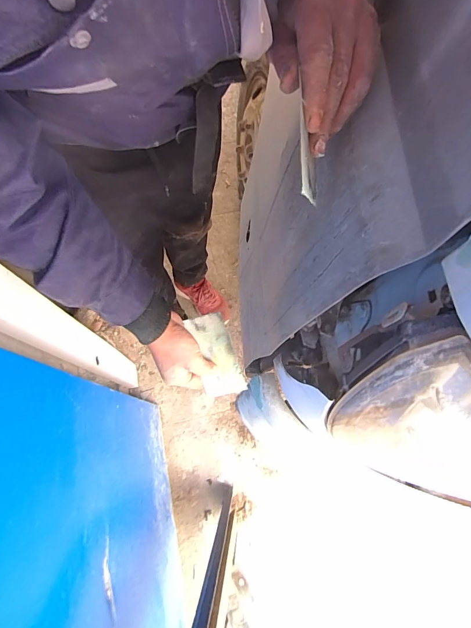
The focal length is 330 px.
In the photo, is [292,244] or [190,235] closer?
[292,244]

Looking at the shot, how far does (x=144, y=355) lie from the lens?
1.26 m

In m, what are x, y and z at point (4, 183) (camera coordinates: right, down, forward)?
(-0.201, -0.114, 0.292)

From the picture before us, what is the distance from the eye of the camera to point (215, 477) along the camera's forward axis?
1.12 m

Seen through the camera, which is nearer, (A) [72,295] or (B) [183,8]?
(B) [183,8]

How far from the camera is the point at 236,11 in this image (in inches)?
8.73

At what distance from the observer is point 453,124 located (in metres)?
0.19

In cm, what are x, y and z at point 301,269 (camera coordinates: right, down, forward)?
(7.9, -5.4, 39.0)

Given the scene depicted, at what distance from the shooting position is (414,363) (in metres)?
0.24

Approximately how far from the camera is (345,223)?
0.30m

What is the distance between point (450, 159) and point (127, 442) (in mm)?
801

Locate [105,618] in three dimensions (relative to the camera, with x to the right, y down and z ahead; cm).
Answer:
(-20.2, 47.5, 56.1)

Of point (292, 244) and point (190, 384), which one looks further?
point (190, 384)

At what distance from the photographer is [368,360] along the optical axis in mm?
309

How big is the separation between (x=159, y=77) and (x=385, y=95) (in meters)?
0.18

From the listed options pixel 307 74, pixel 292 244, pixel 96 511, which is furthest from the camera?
pixel 96 511

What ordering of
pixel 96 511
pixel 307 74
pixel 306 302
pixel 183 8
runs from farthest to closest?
1. pixel 96 511
2. pixel 306 302
3. pixel 307 74
4. pixel 183 8

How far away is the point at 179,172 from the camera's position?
1.889 ft

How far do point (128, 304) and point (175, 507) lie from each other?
88.7 centimetres

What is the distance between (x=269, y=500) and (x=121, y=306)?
95.9 centimetres

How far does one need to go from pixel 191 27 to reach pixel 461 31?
167mm

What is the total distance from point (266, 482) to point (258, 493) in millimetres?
45

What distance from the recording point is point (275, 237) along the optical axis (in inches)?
19.91
